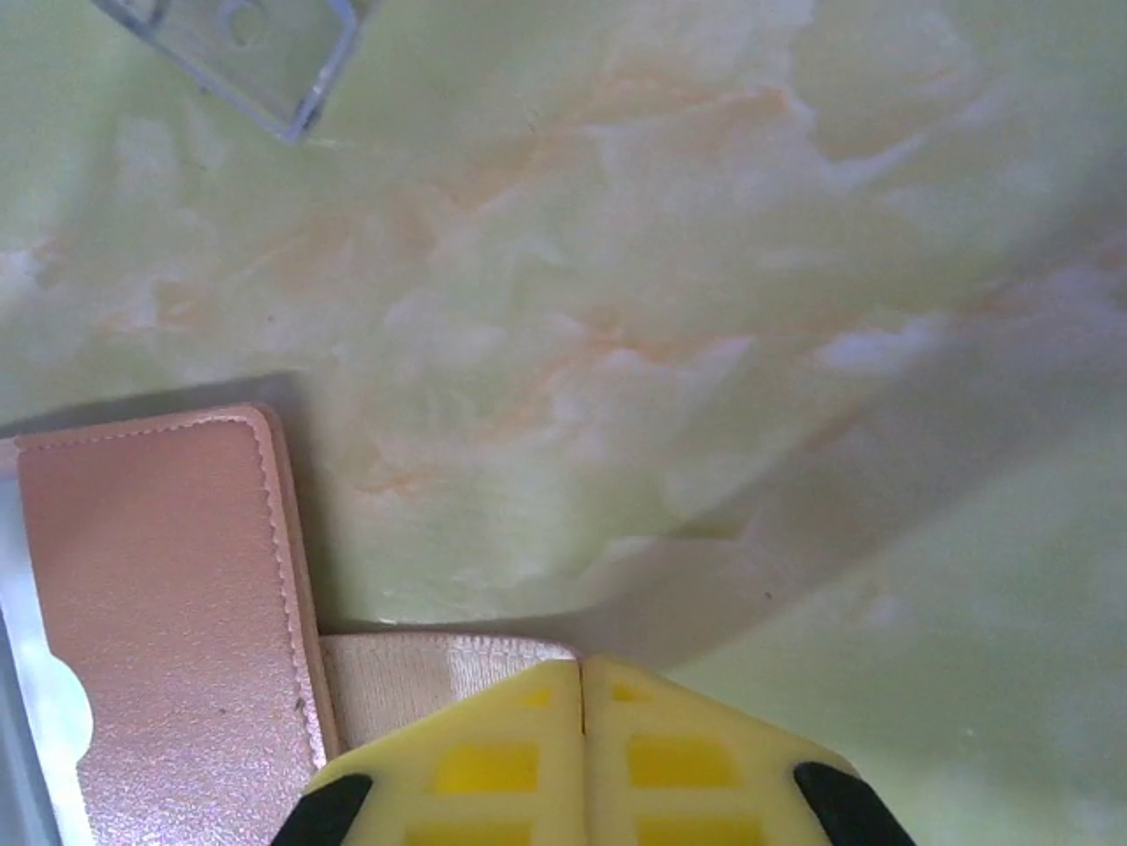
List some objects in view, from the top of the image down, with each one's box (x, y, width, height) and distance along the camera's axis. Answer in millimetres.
- clear plastic case: [93, 0, 266, 143], 111 mm
- pink leather card holder: [5, 405, 331, 441], 124 mm

